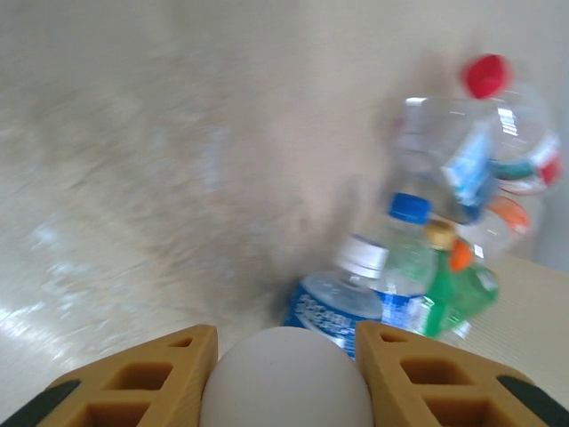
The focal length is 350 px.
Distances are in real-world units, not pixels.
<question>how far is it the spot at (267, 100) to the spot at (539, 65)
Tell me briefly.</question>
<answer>About 15.1 inches, straight-line.</answer>
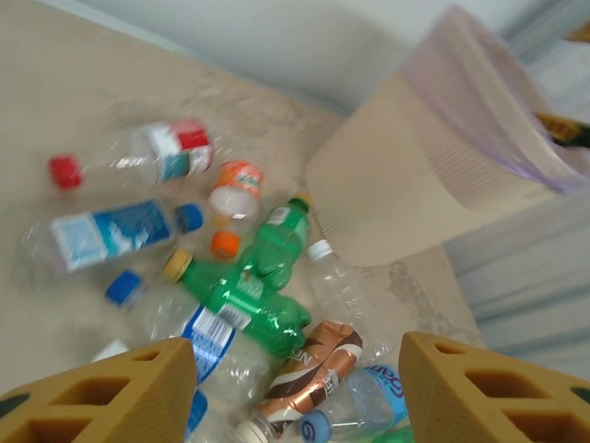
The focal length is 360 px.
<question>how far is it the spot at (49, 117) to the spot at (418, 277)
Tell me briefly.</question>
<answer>About 23.7 inches, straight-line.</answer>
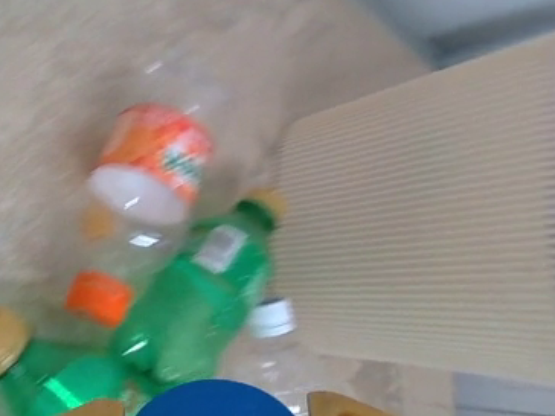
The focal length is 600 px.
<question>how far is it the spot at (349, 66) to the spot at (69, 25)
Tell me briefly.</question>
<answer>About 13.4 inches, straight-line.</answer>
